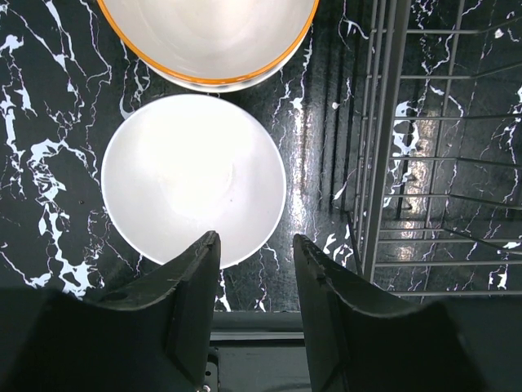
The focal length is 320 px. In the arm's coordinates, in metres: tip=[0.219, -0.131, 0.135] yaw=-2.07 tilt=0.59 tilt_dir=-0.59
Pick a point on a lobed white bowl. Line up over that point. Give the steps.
Lobed white bowl: pixel (192, 167)
Going straight down, the gripper lands at: (252, 188)
Offset right in the image ≈ -0.047 m
Offset up in the image ≈ 0.012 m
Image right, in the arm's axes = (cos(yaw), sin(yaw)) = (cos(-2.07), sin(-2.07)) = (-0.479, -0.878)
Image up, in the arm's axes = (-sin(yaw), cos(yaw)) = (0.878, -0.479)
Move = offset right × image right + offset up × image up = -0.047 × (-0.479, -0.878) + 0.012 × (0.878, -0.479) = (0.033, 0.036) m
Target = tip + move = (0.219, -0.131) + (0.033, 0.036) = (0.252, -0.095) m
Length of the move = √(0.033² + 0.036²) = 0.049 m
Lined up before moving (within 0.02 m)? 0.049 ≥ 0.02, so no
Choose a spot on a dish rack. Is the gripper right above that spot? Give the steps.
Dish rack: pixel (373, 232)
Going straight down, the gripper lands at: (252, 188)
Offset right in the image ≈ 0.060 m
Offset up in the image ≈ -0.001 m
Image right, in the arm's axes = (cos(yaw), sin(yaw)) = (cos(-2.07), sin(-2.07)) = (-0.479, -0.878)
Image up, in the arm's axes = (-sin(yaw), cos(yaw)) = (0.878, -0.479)
Move = offset right × image right + offset up × image up = 0.060 × (-0.479, -0.878) + (-0.001) × (0.878, -0.479) = (-0.030, -0.052) m
Target = tip + move = (0.219, -0.131) + (-0.030, -0.052) = (0.189, -0.183) m
Length of the move = √((-0.030)² + (-0.052)²) = 0.060 m
Lined up (within 0.02 m)? 0.060 ≥ 0.02, so no
